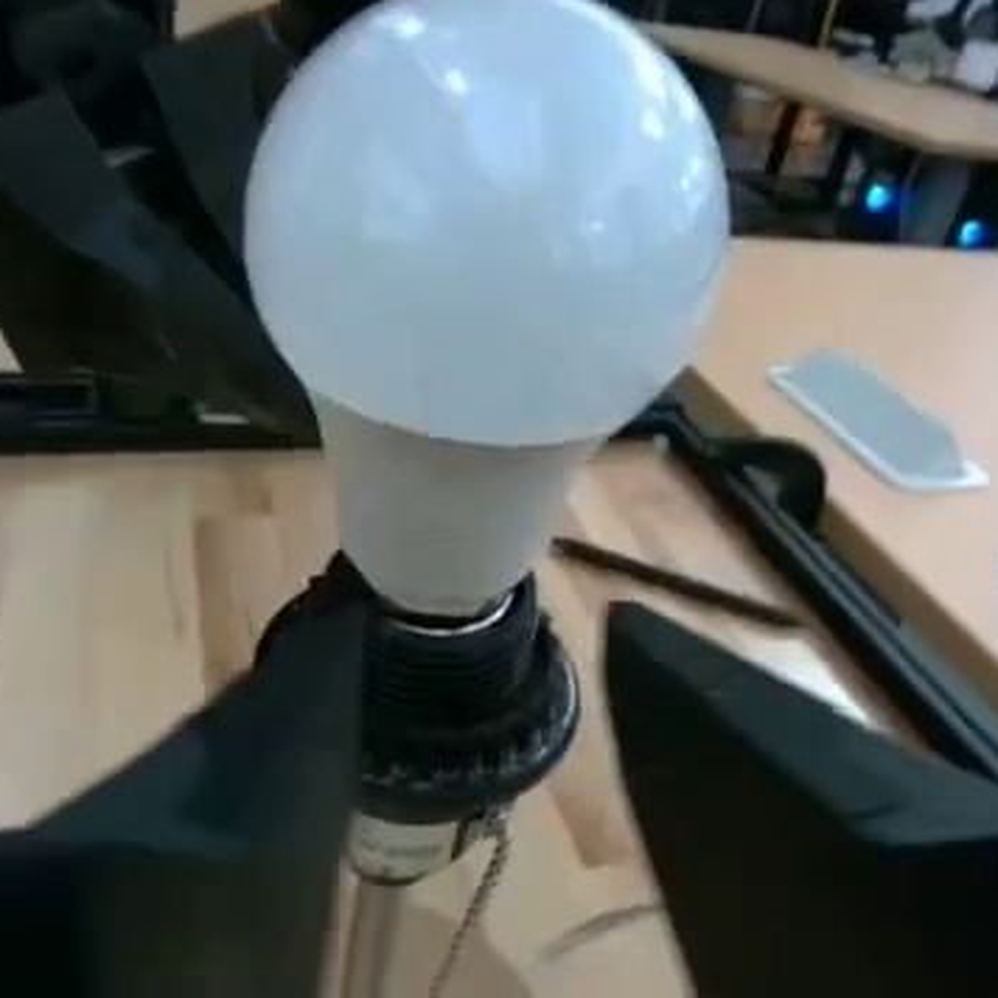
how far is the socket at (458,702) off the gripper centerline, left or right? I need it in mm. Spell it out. left five millimetres
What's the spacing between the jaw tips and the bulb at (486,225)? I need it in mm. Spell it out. forty-nine millimetres
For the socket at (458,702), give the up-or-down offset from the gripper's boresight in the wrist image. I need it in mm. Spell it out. down twenty-two millimetres
